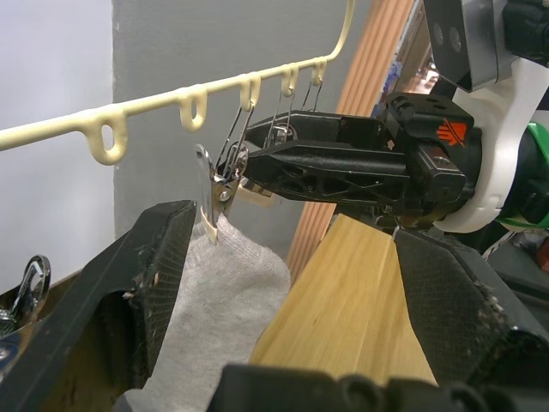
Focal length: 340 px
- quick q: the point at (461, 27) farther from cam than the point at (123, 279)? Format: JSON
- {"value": true}
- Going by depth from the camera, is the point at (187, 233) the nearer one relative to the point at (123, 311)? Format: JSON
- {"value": false}
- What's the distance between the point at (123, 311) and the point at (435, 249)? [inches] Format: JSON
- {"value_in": 2.8}
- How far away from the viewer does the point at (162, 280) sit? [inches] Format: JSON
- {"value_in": 2.8}
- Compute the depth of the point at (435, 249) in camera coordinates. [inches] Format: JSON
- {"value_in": 3.3}
